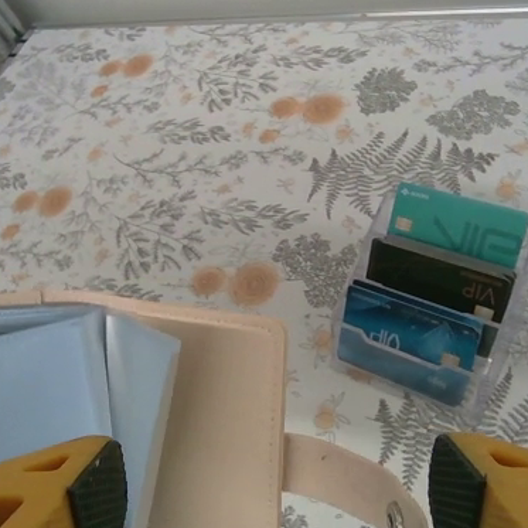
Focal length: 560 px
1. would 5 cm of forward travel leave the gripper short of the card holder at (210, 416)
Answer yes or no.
yes
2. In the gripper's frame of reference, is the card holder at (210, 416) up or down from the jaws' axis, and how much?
down: 7.1 cm
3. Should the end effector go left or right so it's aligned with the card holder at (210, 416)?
left
